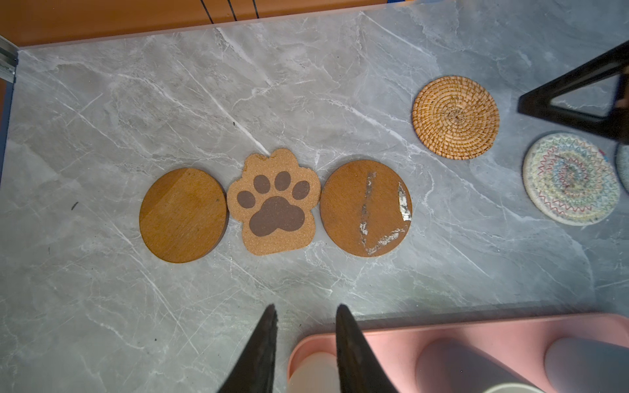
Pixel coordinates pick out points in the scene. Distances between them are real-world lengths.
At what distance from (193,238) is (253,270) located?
8.0cm

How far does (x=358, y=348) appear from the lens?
6.8 cm

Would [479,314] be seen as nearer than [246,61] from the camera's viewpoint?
Yes

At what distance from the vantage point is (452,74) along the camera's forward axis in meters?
0.298

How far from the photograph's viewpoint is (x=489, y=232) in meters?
0.263

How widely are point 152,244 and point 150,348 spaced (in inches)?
4.48

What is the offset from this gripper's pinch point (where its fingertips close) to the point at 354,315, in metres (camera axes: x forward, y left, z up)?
(0.162, -0.057, -0.083)

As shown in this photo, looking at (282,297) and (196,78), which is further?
(196,78)

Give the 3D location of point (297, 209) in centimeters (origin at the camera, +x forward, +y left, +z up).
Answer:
(27.1, 1.1, -2.0)

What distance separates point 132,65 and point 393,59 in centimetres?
37.4

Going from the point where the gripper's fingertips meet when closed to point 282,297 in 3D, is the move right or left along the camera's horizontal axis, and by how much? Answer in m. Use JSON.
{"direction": "left", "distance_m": 0.027}

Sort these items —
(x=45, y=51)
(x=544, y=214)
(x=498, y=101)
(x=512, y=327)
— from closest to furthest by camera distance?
(x=512, y=327)
(x=544, y=214)
(x=498, y=101)
(x=45, y=51)

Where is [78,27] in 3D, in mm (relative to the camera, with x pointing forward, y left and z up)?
(338, 351, 238)

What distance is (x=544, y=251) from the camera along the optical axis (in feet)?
0.844

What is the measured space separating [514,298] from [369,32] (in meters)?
0.362

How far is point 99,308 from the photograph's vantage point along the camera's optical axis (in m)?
0.270

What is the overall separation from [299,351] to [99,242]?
28.1cm

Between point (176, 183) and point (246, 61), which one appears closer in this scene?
point (176, 183)

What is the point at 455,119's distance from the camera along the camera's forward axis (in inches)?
11.14

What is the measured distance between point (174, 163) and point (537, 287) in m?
0.464

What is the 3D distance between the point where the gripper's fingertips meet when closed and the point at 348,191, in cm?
18.8

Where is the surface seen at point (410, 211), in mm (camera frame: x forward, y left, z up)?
(259, -122, -21)

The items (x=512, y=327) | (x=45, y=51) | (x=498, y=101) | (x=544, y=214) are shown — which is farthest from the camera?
(x=45, y=51)

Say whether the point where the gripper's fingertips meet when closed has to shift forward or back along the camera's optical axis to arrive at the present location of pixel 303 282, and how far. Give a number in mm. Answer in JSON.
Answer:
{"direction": "forward", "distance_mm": 170}

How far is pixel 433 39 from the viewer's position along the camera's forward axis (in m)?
0.308

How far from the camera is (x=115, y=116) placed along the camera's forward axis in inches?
12.17

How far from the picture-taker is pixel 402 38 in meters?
0.309
